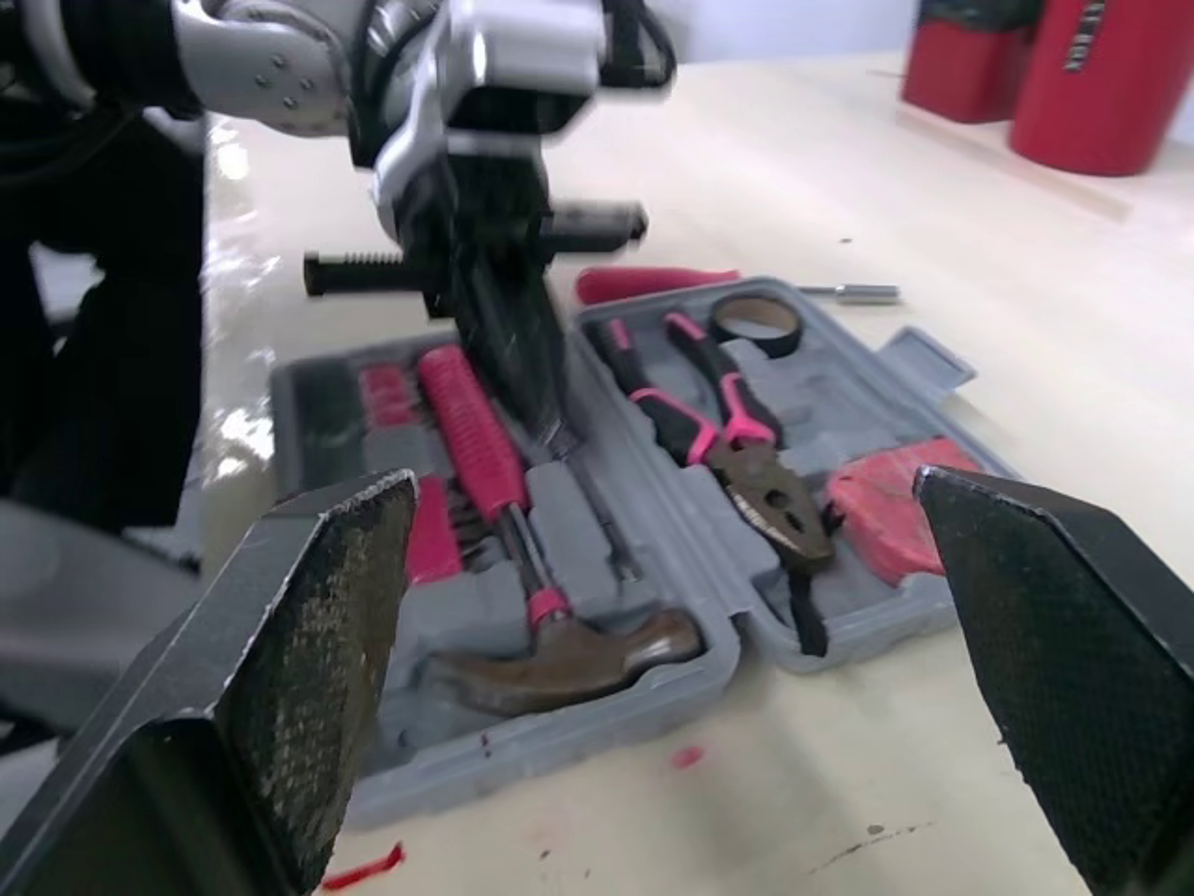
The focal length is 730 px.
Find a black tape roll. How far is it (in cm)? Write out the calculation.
Pixel: (765, 322)
Edges: (713, 308), (801, 337)
Span in pixels = sqrt((801 - 713)^2 + (337 - 308)^2) = 93 px
Physical span: about 4.4 cm
Depth = focal length * physical span / span in pixels = 730 * 4.4 / 93 = 34.5 cm
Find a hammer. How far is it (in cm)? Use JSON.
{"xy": [579, 663], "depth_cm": 20.2}
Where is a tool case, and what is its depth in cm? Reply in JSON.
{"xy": [847, 402], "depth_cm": 30.0}
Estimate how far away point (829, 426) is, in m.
0.290
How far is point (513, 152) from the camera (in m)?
0.243
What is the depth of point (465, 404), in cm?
29.0
